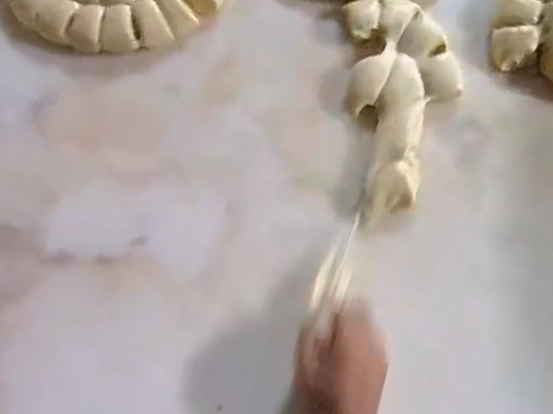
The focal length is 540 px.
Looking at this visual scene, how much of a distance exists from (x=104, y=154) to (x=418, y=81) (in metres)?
0.345

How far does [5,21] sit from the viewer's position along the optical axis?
0.644 m

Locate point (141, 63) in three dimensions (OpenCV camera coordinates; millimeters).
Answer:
(-151, -163, 626)

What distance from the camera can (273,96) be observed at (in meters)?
0.618

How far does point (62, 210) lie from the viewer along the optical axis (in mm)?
576

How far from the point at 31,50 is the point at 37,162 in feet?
0.449

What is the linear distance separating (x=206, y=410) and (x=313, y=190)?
0.244 m

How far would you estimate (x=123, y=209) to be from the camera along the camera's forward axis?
1.893ft

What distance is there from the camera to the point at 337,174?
0.576 m

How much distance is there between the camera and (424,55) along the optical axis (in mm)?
583

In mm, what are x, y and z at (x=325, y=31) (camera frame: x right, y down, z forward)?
(58, -201, 622)

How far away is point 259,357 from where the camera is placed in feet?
1.658

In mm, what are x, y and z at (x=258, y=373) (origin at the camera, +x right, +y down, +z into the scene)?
(-15, 156, 501)

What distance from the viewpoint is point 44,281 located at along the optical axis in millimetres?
547

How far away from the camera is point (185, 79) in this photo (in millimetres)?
627
